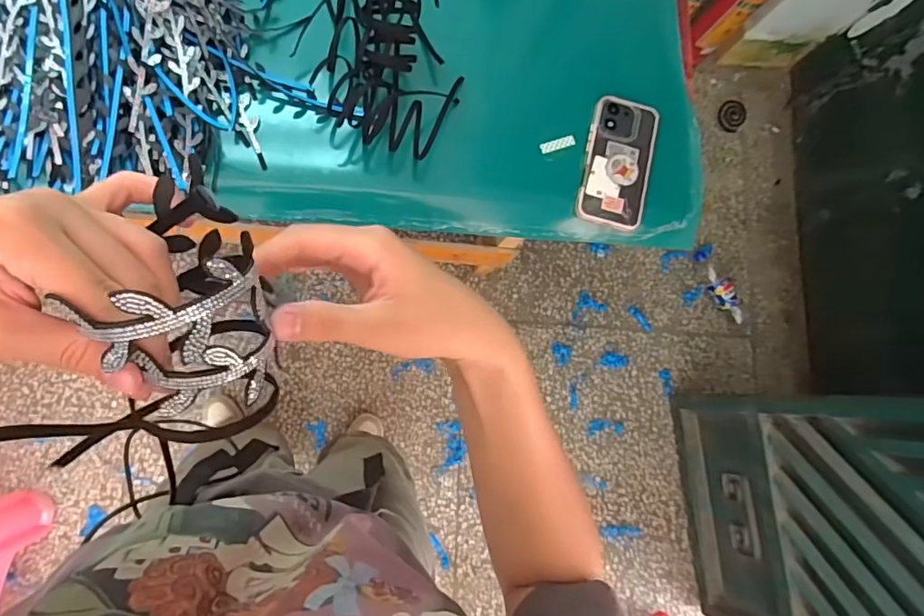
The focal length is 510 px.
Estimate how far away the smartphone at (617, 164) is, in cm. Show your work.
Opposite edges: (629, 100), (606, 225)
Real size across the view: about 15.7 cm
Apparent size = sqrt((629 - 606)^2 + (225 - 100)^2) = 127 px
Distance = focal length * real size / apparent size = 510 * 15.7 / 127 = 63.0 cm
